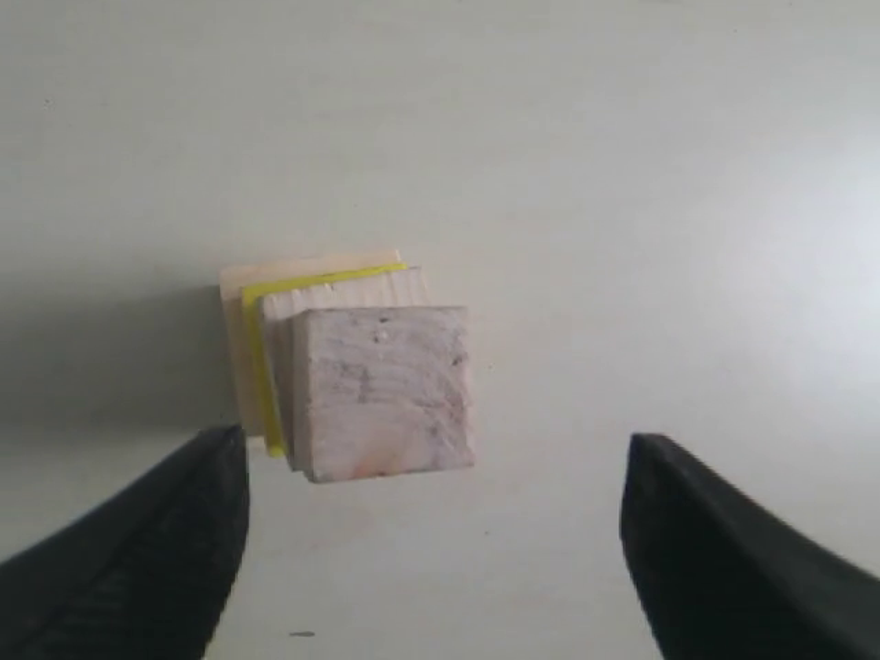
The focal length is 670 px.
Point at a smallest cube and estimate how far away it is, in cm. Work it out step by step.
Position in the image: (380, 371)
Edges: (376, 308), (385, 475)
Apparent span = √((385 − 376)² + (475 − 308)²) = 167 px
Physical span ≈ 3.8 cm
Depth = focal length × physical span / apparent span = 670 × 3.8 / 167 = 15.2 cm
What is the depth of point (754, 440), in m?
0.456
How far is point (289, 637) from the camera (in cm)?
36.3
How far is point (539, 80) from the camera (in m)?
0.420
